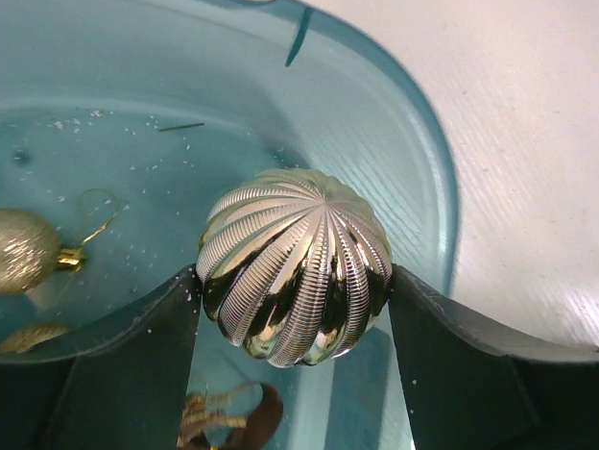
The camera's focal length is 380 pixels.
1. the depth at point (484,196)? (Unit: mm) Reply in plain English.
The camera sees point (484,196) at a depth of 248 millimeters.
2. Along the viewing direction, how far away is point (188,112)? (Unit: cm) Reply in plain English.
The estimated depth of point (188,112) from the camera is 20 centimeters.
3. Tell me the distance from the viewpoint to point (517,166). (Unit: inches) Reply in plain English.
The range from the camera to point (517,166) is 10 inches.
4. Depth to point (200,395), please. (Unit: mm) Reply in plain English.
The depth of point (200,395) is 198 millimeters.
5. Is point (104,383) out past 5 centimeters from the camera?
yes
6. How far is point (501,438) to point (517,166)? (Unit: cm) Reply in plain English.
Point (501,438) and point (517,166) sit about 23 centimeters from each other.
